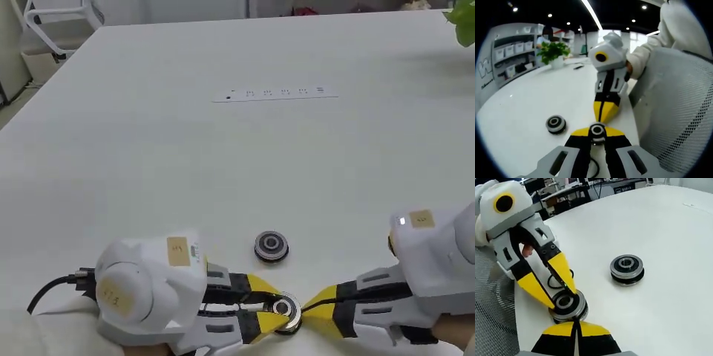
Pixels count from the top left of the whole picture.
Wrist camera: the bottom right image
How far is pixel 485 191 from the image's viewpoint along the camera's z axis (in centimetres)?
10.0

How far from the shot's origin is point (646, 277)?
15.4 cm

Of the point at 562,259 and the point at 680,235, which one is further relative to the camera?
the point at 680,235

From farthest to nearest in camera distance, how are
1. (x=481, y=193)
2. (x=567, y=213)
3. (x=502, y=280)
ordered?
1. (x=567, y=213)
2. (x=502, y=280)
3. (x=481, y=193)

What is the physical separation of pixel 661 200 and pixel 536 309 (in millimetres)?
554

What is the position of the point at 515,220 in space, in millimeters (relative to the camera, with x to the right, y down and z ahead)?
(-106, -65, 143)

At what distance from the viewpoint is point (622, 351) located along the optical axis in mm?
93

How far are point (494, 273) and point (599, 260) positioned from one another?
213 millimetres

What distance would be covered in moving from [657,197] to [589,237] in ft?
1.433

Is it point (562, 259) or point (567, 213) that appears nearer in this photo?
point (562, 259)

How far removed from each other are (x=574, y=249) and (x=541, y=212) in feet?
12.949

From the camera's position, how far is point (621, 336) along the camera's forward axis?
104mm

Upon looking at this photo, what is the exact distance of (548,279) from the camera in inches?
7.69

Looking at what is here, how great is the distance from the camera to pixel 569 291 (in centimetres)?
13.4

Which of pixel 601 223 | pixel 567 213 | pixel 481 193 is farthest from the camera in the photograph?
pixel 567 213

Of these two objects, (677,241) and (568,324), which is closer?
(568,324)

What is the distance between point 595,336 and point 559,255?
0.094 meters

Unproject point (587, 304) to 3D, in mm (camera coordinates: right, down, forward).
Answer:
(-6, 43, 144)

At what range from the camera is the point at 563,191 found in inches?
26.28

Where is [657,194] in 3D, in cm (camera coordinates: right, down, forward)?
(34.5, -36.3, 52.2)

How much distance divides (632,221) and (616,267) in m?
0.201

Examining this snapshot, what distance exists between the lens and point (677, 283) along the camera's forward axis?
13.1 cm

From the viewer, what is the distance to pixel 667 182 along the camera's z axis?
1288 mm
